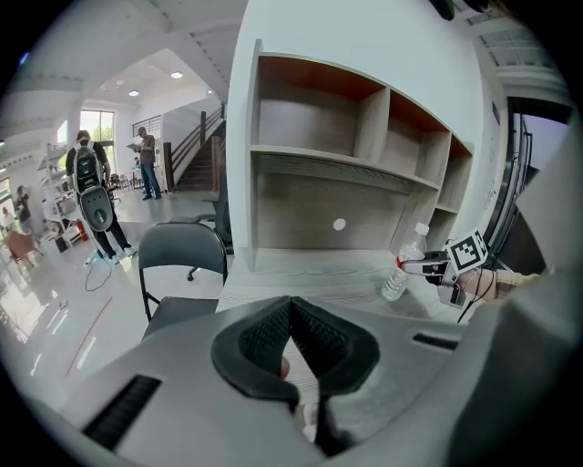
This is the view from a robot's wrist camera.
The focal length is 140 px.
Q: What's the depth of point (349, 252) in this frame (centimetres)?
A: Point (349, 252) appears at a camera distance of 55.6cm.
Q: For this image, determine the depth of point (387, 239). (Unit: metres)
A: From where the picture was taken, point (387, 239) is about 0.570m away.
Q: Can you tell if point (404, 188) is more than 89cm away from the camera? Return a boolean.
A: False
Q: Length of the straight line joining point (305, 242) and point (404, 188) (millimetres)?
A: A straight line from point (305, 242) to point (404, 188) would be 463mm long.
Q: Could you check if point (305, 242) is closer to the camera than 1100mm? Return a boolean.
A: True
